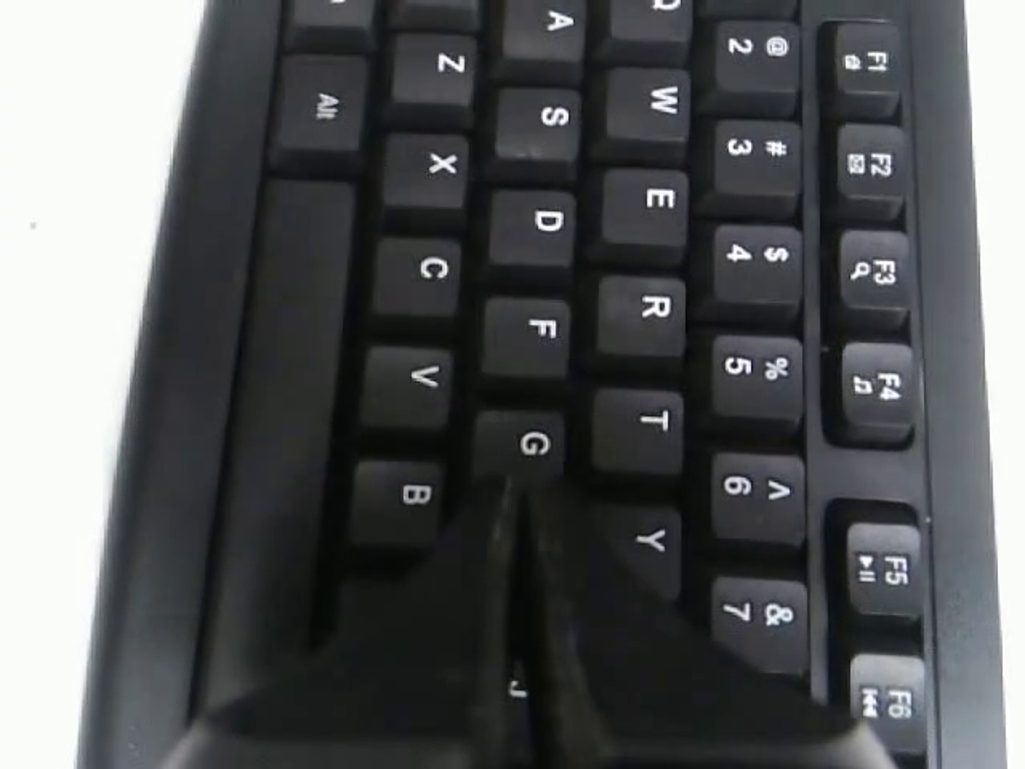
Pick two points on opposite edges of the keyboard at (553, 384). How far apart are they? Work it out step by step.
Actual size ~ 14.4 cm
Opposite edges: (135, 384), (982, 384)
Size in pixels = 982 - 135 = 847 px
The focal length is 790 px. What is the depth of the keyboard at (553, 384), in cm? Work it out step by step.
Depth = focal length * actual size / size in pixels = 790 * 14.4 / 847 = 13.4 cm
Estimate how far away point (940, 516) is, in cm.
12.7
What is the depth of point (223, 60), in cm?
14.8
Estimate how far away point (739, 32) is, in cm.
14.1
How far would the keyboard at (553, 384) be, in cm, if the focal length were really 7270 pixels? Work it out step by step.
Depth = focal length * actual size / size in pixels = 7270 * 14.4 / 847 = 123.6 cm
